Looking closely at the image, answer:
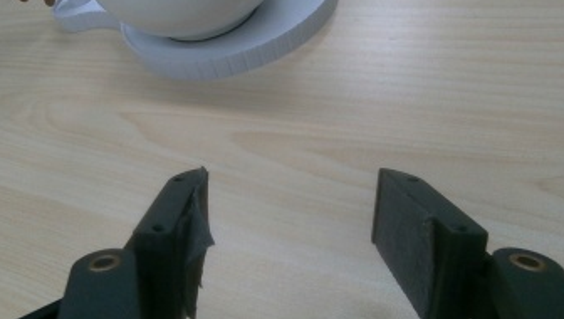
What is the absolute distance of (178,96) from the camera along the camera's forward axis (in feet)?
0.77

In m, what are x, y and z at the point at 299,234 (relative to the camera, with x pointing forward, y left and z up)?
(0.163, -0.008, -0.033)

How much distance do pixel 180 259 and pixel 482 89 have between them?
180mm

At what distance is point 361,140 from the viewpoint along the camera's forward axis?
0.614ft

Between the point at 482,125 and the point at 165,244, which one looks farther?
the point at 482,125

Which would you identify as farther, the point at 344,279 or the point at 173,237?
the point at 344,279

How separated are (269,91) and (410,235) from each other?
15.2cm

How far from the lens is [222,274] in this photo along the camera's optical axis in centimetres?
15.7

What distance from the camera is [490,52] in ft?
0.68

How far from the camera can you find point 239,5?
0.696 ft

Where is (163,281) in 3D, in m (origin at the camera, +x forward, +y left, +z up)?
(0.069, 0.023, -0.024)

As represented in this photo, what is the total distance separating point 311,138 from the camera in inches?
7.62

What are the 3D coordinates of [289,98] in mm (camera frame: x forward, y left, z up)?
(214, -4, 35)

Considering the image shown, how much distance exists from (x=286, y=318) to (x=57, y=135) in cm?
19.3

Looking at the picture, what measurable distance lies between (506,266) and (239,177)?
0.14m

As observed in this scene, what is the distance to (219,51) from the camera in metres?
0.23

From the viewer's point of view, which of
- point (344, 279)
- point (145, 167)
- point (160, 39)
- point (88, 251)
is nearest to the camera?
point (344, 279)

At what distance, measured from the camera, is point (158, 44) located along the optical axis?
247 mm

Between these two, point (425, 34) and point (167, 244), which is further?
point (425, 34)

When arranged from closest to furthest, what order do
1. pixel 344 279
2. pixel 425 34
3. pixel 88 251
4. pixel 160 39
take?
pixel 344 279 → pixel 88 251 → pixel 425 34 → pixel 160 39

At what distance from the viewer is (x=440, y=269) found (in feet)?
0.24

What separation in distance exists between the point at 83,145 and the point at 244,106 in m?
0.11

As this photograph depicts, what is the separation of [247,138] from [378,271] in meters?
0.10
